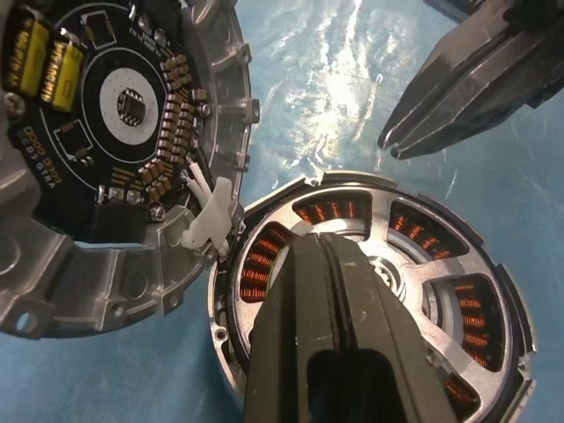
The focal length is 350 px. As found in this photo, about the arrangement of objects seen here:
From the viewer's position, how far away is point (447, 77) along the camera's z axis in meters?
0.11

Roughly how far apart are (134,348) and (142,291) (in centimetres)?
5.0

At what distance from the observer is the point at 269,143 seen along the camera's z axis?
0.19m

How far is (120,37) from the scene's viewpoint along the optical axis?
76mm

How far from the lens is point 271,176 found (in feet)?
0.58

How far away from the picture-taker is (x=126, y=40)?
0.08 meters

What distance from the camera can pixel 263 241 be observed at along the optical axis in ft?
0.38

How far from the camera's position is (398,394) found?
0.170 feet

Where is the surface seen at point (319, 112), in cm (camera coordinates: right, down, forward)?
(2.3, -6.2, 21.2)

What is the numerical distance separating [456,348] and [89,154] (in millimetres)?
109

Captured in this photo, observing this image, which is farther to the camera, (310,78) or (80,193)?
(310,78)

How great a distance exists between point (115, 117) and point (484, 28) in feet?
0.37

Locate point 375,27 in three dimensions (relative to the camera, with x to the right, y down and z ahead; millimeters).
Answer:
(80, -158, 290)

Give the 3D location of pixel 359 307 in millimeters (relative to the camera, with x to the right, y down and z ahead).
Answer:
(14, 17, 64)

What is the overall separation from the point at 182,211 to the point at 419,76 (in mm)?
88

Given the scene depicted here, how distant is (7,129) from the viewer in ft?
0.19

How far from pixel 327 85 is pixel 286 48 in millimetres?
51

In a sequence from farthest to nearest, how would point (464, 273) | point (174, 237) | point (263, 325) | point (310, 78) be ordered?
1. point (310, 78)
2. point (464, 273)
3. point (174, 237)
4. point (263, 325)

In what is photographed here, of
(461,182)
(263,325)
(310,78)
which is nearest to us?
(263,325)

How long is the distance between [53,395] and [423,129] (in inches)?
5.67

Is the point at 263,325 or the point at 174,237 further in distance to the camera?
the point at 174,237

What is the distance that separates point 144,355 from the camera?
4.66 inches

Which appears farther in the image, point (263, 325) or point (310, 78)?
point (310, 78)
